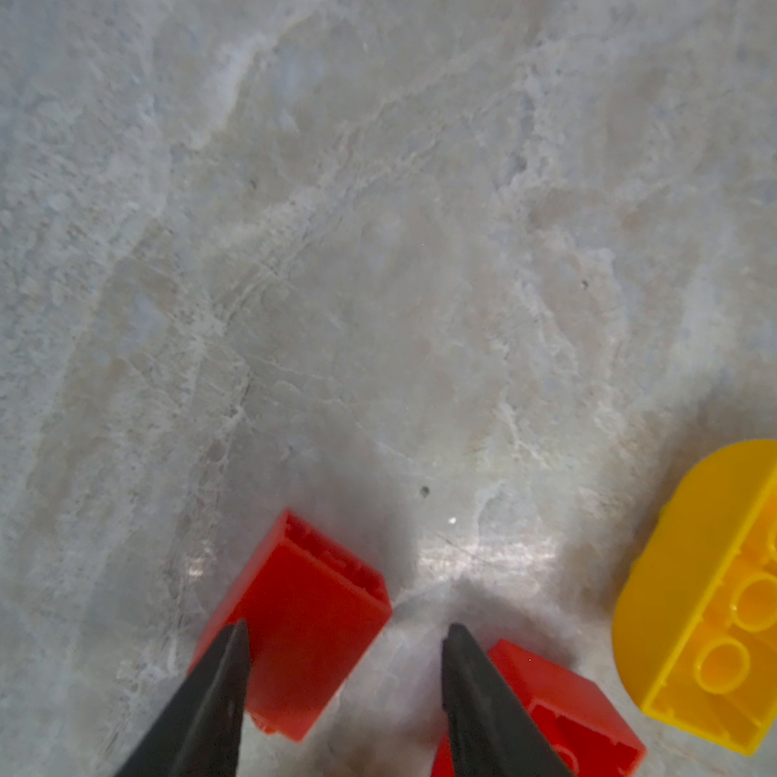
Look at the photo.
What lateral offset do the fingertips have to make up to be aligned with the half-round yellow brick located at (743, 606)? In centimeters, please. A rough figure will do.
right by 9 centimeters

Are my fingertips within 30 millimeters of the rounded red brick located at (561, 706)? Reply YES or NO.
NO

